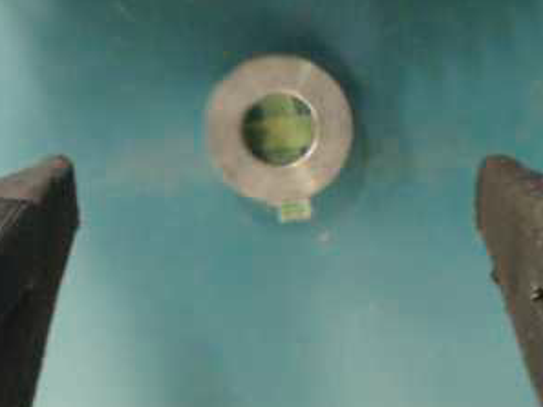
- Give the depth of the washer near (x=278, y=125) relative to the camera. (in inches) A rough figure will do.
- 7 in
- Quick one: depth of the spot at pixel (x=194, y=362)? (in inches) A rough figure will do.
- 8 in
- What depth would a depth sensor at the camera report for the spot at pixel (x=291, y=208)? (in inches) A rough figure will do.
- 8 in
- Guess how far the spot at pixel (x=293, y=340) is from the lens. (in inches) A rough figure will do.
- 8 in
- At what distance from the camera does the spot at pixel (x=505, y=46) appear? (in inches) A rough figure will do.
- 7 in
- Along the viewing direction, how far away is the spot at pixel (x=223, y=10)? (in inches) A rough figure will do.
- 7 in
